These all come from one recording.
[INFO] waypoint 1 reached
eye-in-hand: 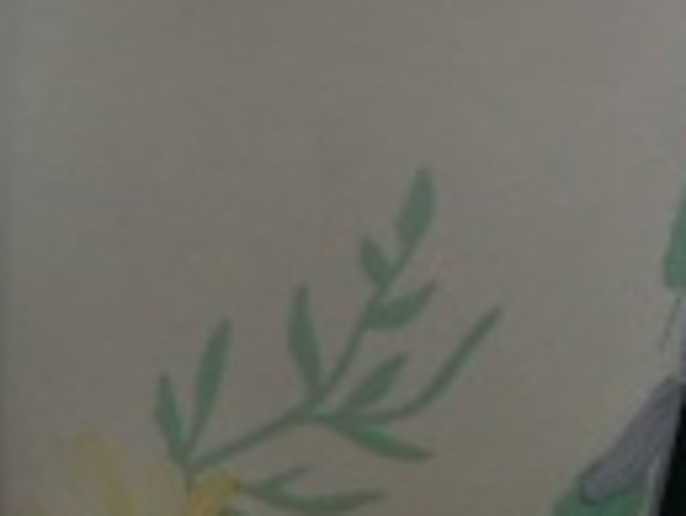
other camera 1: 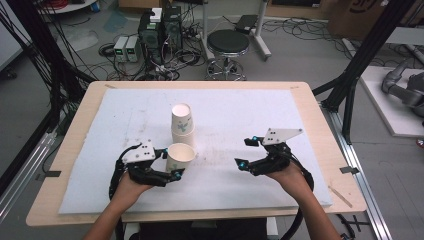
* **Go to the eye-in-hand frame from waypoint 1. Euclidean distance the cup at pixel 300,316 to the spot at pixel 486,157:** 1.2 cm
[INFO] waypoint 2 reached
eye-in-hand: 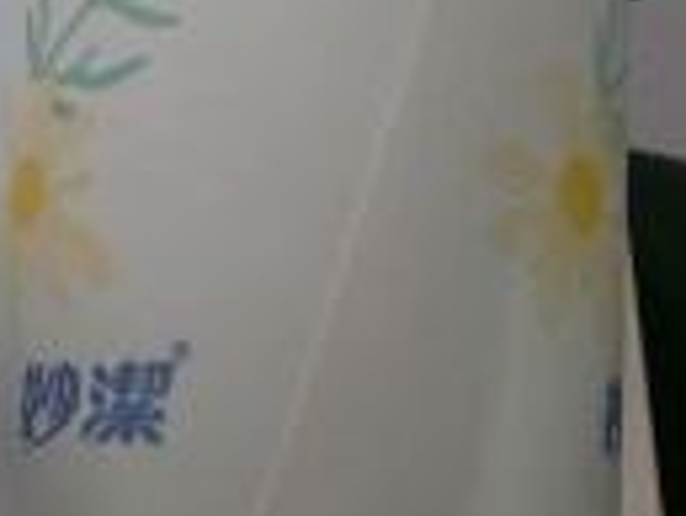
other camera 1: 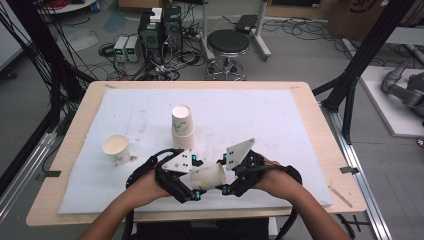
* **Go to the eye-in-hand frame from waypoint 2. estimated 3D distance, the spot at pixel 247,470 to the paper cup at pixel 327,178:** 2.1 cm
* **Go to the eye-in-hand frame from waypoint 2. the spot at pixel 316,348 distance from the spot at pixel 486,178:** 1.6 cm
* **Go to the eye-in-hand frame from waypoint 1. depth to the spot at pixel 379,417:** 6.0 cm
